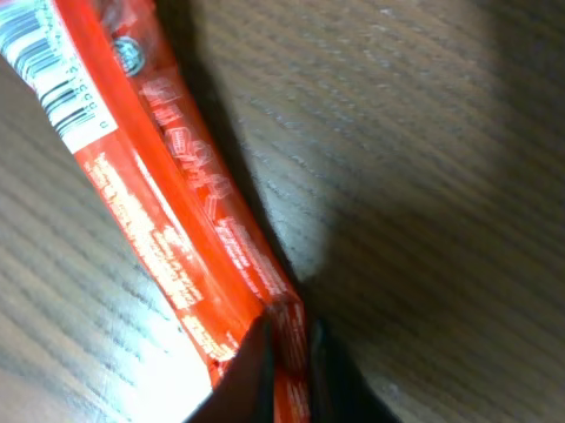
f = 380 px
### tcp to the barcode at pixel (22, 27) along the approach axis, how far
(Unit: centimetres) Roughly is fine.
1

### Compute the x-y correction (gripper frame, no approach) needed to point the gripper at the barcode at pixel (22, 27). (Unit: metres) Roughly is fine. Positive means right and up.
-0.05, 0.07

